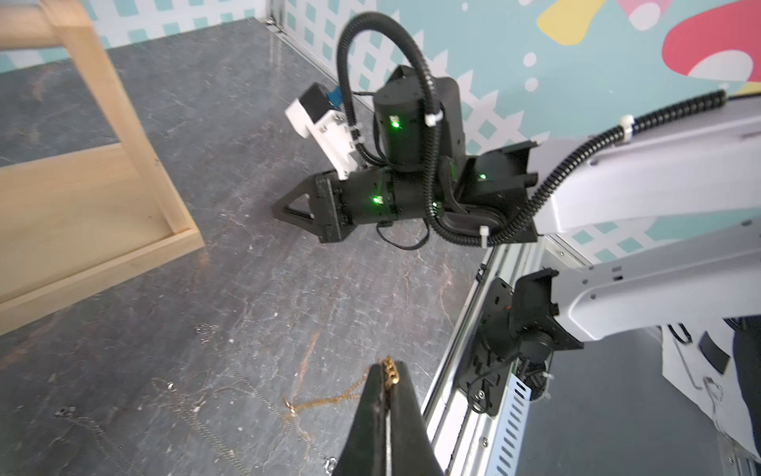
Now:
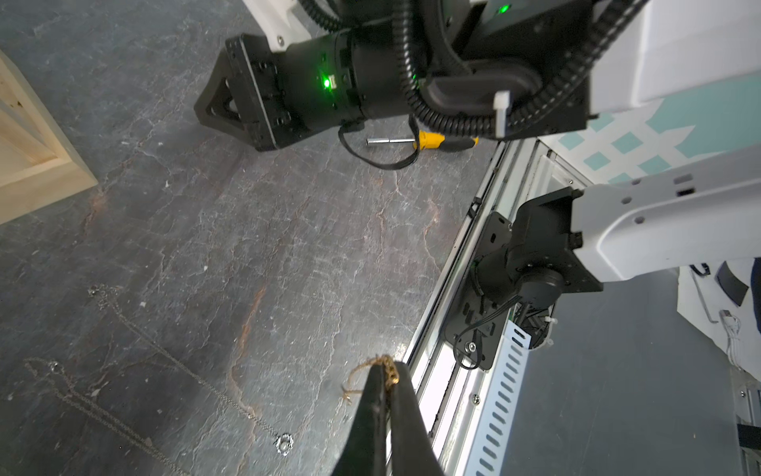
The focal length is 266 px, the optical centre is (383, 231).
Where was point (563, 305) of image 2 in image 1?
[558, 363]
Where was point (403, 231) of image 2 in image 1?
[424, 291]
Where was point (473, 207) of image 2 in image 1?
[480, 272]
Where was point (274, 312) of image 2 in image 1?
[325, 354]
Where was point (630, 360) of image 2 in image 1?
[621, 419]
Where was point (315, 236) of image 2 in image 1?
[356, 292]
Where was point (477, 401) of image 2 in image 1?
[486, 444]
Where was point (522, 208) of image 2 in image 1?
[519, 281]
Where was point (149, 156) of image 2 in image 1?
[239, 225]
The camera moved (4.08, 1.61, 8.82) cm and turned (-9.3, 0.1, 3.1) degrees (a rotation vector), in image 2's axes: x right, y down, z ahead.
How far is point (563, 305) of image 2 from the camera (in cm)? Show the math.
Match in image 1: (558, 363)
Lens distortion: small, but non-square pixels can throw off triangulation
Depth by eye ≈ 38.4 cm
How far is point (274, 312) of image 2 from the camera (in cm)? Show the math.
Match in image 1: (325, 354)
Lens distortion: small
Corrected for the turn = (325, 354) rotated by (9.3, -0.1, -3.1) degrees = (333, 308)
Parallax in x = 333 - 274 = 59 px
Pixels from centre = 333 - 383 = -50 px
Depth = (focal length * move right - pixels from centre * move ahead) / parallax = (266 * 4.08 - (-50) * 8.82) / 59 = (1085.28 - (-441)) / 59 = 1526.28 / 59 = 25.9 cm
